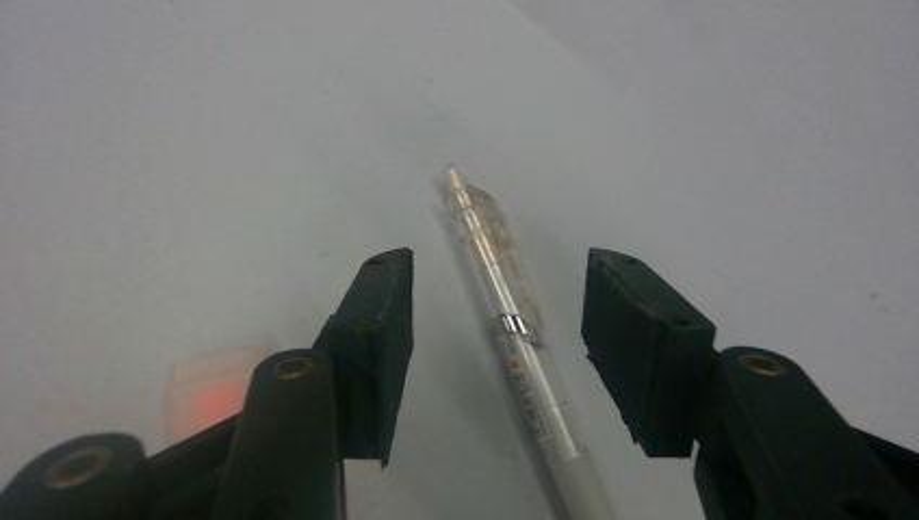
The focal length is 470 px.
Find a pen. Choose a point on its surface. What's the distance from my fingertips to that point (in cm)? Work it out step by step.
Where the fingertips would meet: pixel (495, 286), depth ≈ 11.2 cm
Pen: pixel (471, 202), depth ≈ 16.2 cm
Forward = object depth - fingertip depth = 16.2 - 11.2 = 5.0 cm
Right of the fingertips ≈ -0.4 cm
Down from the fingertips ≈ -2.6 cm
Distance = √(forward² + right² + down²) = √(5.0² + (-0.4)² + (-2.6)²) = 5.6 cm
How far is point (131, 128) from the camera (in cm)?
15.6
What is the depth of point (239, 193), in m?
0.15
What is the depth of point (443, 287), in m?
0.15
